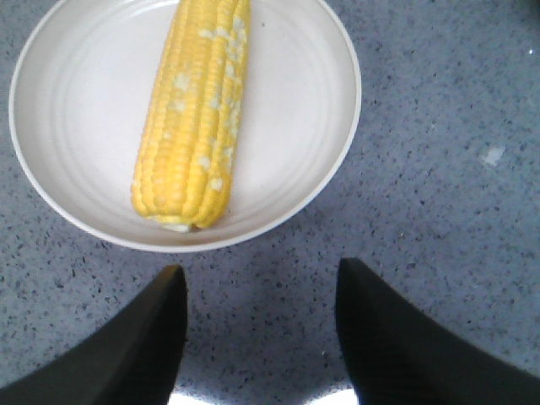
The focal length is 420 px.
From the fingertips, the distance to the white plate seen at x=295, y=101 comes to 15 cm.
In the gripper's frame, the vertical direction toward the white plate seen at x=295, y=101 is up.
